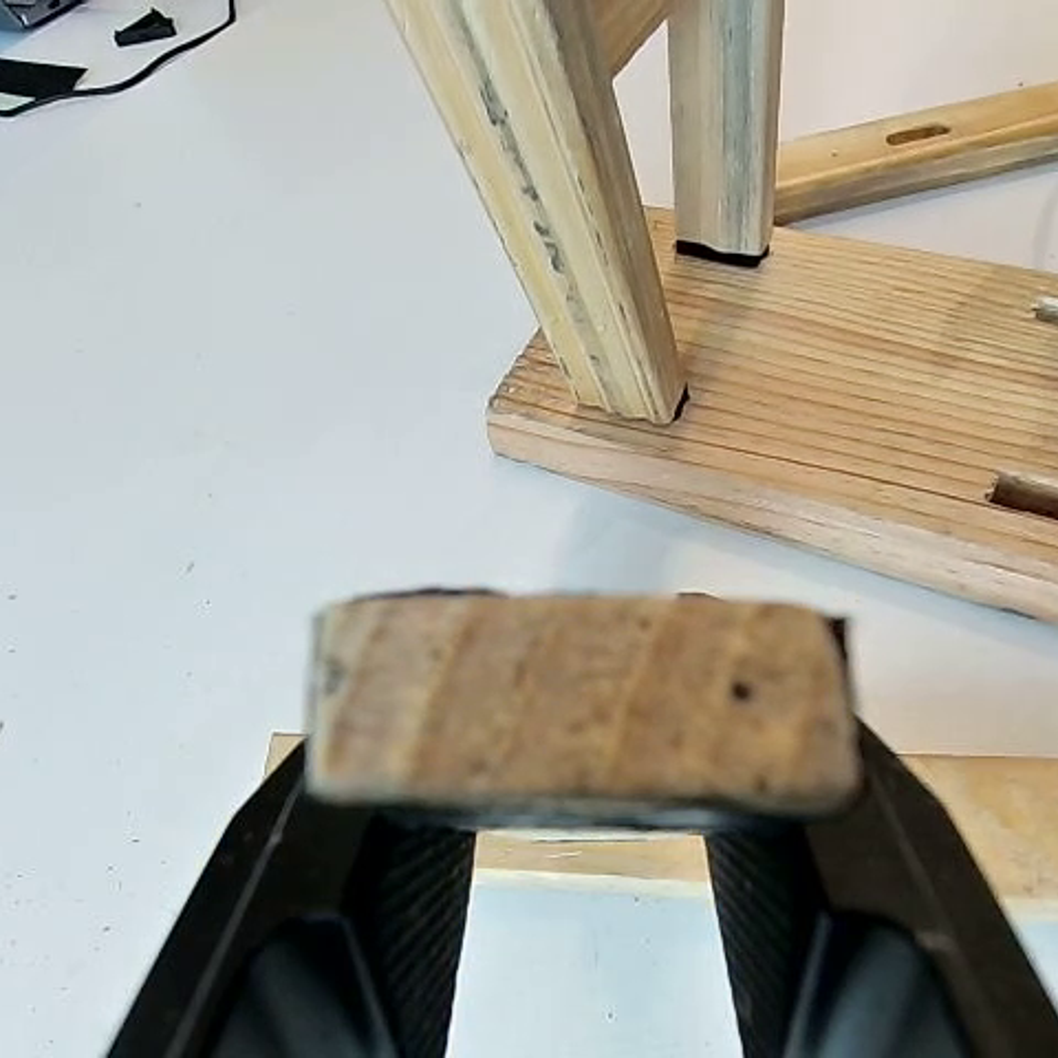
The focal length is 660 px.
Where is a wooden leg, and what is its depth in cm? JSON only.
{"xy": [726, 42], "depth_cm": 20.6}
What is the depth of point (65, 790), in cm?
21.5
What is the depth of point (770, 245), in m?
0.27
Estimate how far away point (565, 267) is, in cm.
18.1
